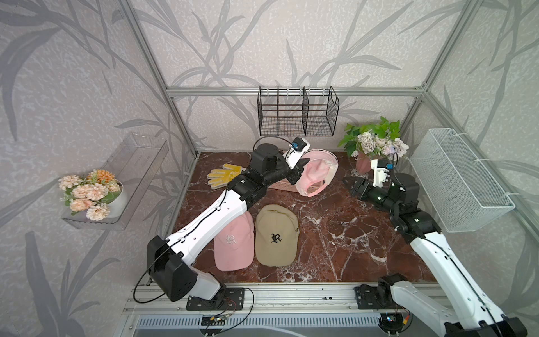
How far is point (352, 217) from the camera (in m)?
0.97
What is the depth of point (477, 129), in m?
0.73
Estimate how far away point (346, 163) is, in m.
1.18
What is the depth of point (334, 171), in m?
0.81
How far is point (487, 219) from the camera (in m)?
0.64
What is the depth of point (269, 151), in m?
0.54
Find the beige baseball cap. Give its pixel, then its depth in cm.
(276, 228), 83.0 cm
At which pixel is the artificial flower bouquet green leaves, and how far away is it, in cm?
(383, 138), 87.0 cm
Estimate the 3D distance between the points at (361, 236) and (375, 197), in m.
0.36
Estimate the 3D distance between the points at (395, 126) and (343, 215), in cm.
45.7
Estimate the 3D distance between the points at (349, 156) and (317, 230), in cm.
35.8
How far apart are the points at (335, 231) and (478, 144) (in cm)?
61.2
